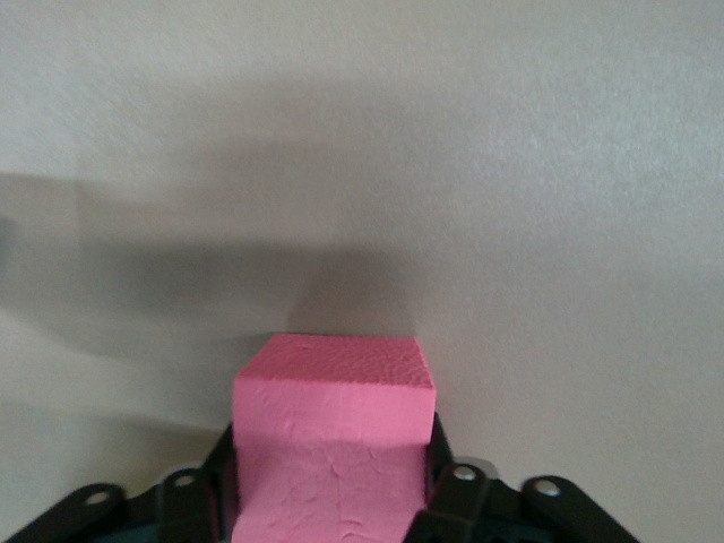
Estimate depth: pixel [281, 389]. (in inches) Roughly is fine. 5 inches
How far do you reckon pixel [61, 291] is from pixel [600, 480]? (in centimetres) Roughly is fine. 25 centimetres
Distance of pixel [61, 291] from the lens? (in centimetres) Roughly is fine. 20 centimetres
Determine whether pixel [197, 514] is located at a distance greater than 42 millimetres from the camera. yes
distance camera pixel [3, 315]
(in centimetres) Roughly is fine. 20 centimetres
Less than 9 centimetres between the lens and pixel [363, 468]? no
